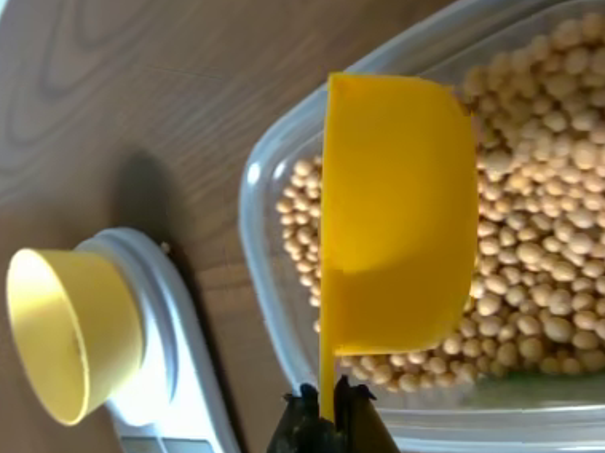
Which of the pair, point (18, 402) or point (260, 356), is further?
point (18, 402)

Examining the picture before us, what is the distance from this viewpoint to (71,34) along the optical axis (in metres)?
0.429

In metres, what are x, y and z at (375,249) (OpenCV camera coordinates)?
(0.013, 0.004, 0.090)

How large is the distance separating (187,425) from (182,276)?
103mm

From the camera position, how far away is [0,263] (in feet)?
2.155

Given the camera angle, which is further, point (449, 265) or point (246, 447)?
point (246, 447)

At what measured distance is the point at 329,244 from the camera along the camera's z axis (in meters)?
0.089

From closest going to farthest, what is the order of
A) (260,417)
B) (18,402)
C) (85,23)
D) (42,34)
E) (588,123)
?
(588,123)
(260,417)
(85,23)
(42,34)
(18,402)

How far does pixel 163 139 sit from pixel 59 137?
0.172 m

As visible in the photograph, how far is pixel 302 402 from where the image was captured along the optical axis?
0.087m

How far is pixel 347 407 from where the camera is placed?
8.5 cm

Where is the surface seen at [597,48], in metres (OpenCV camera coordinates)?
(0.073, -0.044, 0.127)

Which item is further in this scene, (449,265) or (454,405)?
(454,405)

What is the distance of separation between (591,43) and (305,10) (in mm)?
158

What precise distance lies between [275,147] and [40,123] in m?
0.401

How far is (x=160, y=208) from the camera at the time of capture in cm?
37.6

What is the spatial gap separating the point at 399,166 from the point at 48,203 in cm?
50.4

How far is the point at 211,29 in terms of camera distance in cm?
30.7

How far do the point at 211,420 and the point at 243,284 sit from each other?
0.095m

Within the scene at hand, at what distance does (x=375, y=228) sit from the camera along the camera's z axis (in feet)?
0.295

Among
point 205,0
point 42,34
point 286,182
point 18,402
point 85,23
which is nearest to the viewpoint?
point 286,182

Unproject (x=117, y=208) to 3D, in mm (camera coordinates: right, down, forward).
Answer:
(-148, -14, 420)

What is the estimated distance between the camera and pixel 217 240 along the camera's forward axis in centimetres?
33.3
